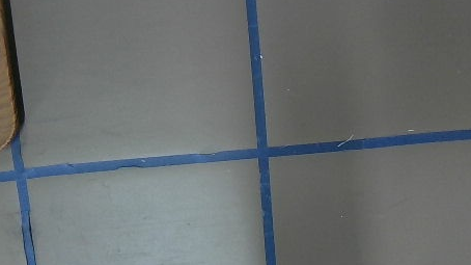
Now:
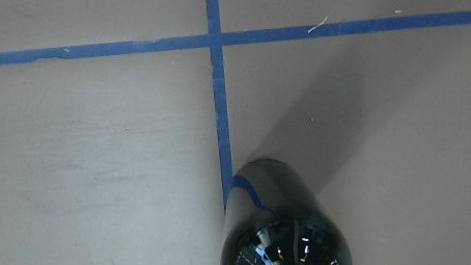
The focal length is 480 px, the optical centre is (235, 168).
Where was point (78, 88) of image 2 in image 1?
[151, 191]
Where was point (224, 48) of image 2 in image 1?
[270, 159]
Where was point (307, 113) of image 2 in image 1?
[338, 211]
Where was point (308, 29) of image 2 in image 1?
[338, 144]
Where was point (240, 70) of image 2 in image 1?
[282, 176]
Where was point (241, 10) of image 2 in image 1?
[284, 130]
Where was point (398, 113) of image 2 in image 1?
[414, 211]
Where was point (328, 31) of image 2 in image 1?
[354, 146]
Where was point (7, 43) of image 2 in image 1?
[96, 155]
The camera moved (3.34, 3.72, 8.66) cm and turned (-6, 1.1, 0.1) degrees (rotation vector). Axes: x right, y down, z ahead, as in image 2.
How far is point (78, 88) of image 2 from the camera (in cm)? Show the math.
Same point in image 1: (151, 191)
Lens distortion: small
With the camera's turn undone = (151, 191) rotated by (6, -1.1, -0.1) degrees = (141, 141)
Parallax in x = 141 − 78 = 63 px
Pixels from centre = 141 − 235 = -94 px
Depth = (focal length × move right − pixels from centre × move ahead) / parallax = (480 × 3.34 − (-94) × 8.66) / 63 = (1603.2 − (-814.04)) / 63 = 2417.24 / 63 = 38.4 cm
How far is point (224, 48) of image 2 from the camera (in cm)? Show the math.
Same point in image 1: (270, 159)
Lens distortion: small
With the camera's turn undone = (270, 159) rotated by (6, -1.1, -0.1) degrees = (261, 108)
Parallax in y = 108 − 48 = 60 px
Pixels from centre = 108 − 168 = -60 px
Depth = (focal length × move down − pixels from centre × move ahead) / parallax = (480 × 3.72 − (-60) × 8.66) / 60 = (1785.6 − (-519.6)) / 60 = 2305.2 / 60 = 38.4 cm
